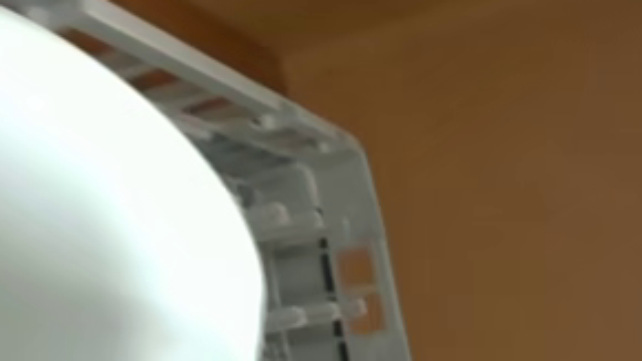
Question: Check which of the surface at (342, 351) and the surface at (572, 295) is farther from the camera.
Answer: the surface at (572, 295)

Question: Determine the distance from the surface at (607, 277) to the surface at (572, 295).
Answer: about 3.1 cm

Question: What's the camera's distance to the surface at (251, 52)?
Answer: about 64.4 cm

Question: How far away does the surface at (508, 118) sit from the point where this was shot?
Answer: about 64.5 cm

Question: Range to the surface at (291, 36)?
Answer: about 67.9 cm

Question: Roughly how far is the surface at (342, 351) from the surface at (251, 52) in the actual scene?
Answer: about 28.4 cm

